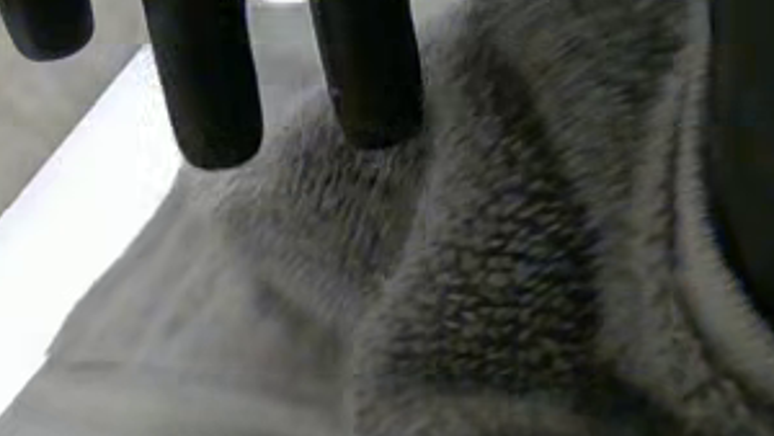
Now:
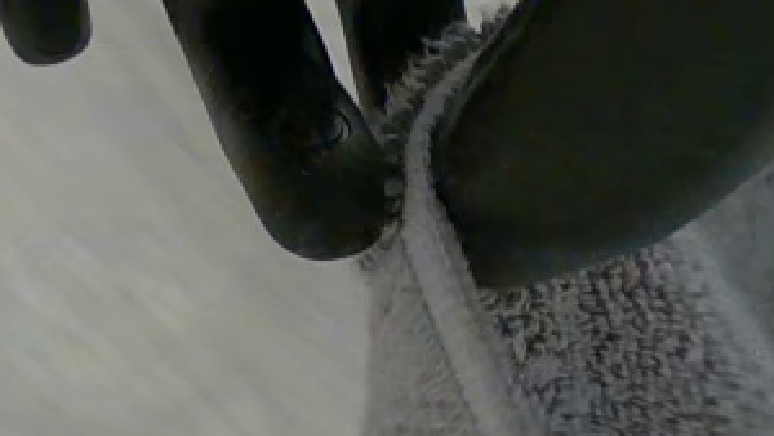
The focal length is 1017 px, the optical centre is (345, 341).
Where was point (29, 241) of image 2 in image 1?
out of view
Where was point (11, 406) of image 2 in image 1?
out of view
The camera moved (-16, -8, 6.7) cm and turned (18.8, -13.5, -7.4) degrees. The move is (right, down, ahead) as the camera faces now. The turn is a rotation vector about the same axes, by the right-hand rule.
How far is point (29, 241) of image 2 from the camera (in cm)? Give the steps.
Match in image 1: out of view, so can't triangulate
Depth ≈ 56.2 cm
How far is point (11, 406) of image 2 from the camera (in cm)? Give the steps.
Match in image 1: out of view, so can't triangulate
Depth ≈ 54.6 cm
